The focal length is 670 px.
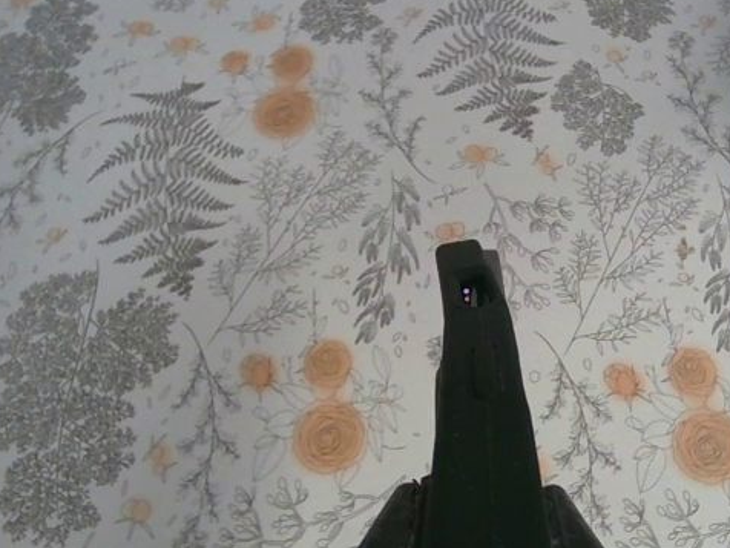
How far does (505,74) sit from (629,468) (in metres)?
0.263

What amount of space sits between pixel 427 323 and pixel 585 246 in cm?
10.5

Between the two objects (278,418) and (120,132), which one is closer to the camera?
(278,418)

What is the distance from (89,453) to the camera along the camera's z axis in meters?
0.383

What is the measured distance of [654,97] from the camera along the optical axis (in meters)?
0.413

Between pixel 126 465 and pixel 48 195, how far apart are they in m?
0.185

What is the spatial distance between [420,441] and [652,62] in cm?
29.2

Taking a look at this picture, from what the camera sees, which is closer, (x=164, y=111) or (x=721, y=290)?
(x=721, y=290)

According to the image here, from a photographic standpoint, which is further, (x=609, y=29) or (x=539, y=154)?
(x=609, y=29)

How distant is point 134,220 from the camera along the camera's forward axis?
0.437 m

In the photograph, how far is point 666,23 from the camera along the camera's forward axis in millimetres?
434

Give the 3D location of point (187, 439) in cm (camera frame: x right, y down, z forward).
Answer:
(-9.4, 9.0, 37.7)

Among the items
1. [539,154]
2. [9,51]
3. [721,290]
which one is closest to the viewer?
[721,290]

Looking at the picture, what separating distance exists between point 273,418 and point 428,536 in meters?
0.308

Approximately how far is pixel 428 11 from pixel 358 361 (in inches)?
10.03

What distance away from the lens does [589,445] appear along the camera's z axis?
0.339 meters

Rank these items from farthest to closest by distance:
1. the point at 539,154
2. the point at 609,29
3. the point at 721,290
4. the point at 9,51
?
the point at 9,51 → the point at 609,29 → the point at 539,154 → the point at 721,290

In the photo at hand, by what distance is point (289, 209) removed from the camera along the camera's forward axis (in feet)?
1.386

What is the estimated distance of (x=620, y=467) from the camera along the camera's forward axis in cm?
33.2

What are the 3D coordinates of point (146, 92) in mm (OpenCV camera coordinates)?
(-144, -122, 474)

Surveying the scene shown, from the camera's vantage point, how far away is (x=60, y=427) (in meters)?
0.392

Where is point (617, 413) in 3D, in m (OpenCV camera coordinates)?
(0.137, 0.076, 0.343)

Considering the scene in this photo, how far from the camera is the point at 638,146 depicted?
0.402m
